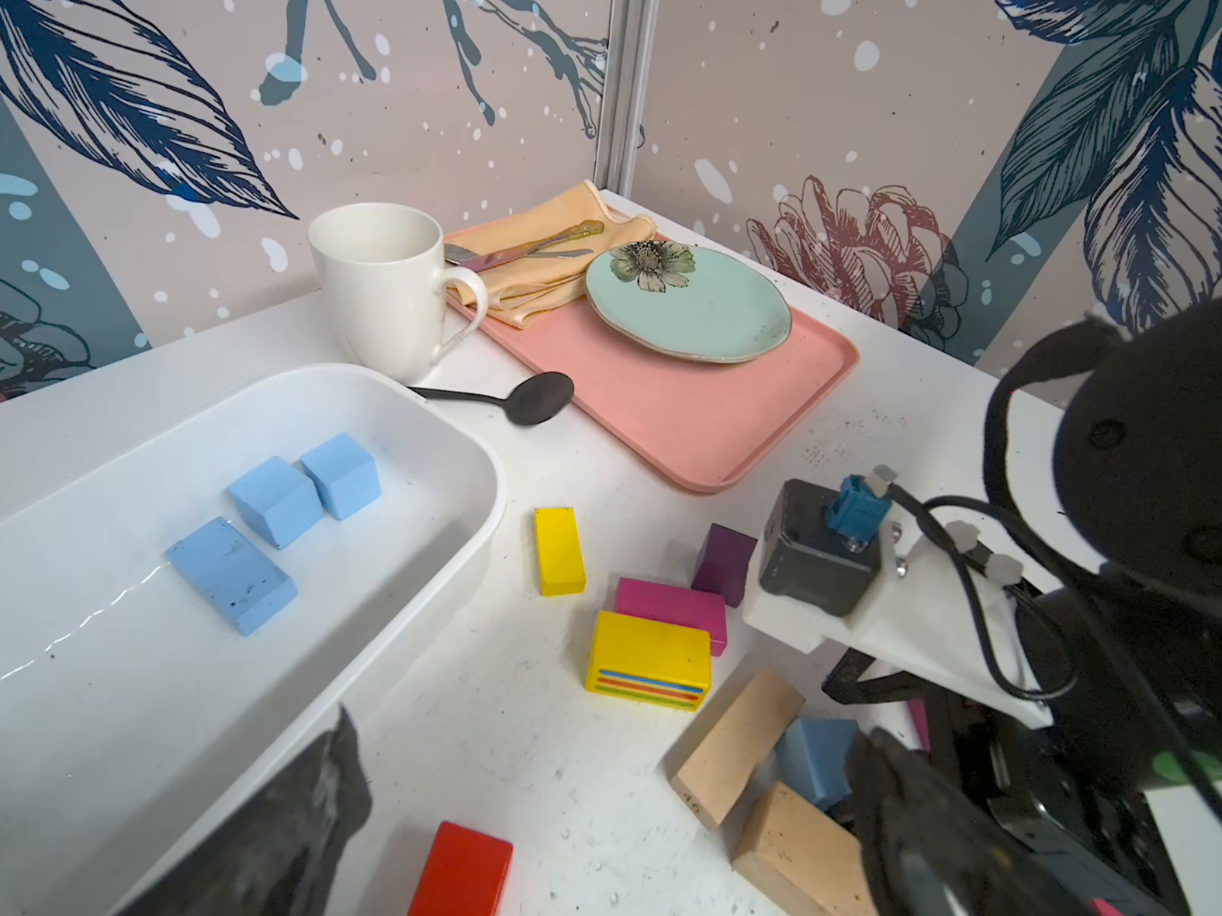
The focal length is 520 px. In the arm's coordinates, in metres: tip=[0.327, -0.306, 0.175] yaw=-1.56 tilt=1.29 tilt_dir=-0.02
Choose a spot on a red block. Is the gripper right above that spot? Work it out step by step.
Red block: pixel (458, 878)
Where the gripper would land: (550, 912)
Gap right in the picture ≈ -0.035 m
Gap up in the picture ≈ 0.004 m
Picture right, in the arm's axes = (cos(yaw), sin(yaw)) = (cos(-1.56), sin(-1.56)) = (0.011, -1.000)
Picture up, in the arm's axes = (-sin(yaw), cos(yaw)) = (1.000, 0.011)
Move = gap right × picture right + gap up × picture up = -0.035 × (0.011, -1.000) + 0.004 × (1.000, 0.011) = (0.004, 0.035) m
Target = tip + move = (0.327, -0.306) + (0.004, 0.035) = (0.331, -0.271) m
Length of the move = √(0.004² + 0.035²) = 0.035 m
Lined up (within 0.02 m)? 0.035 ≥ 0.02, so no
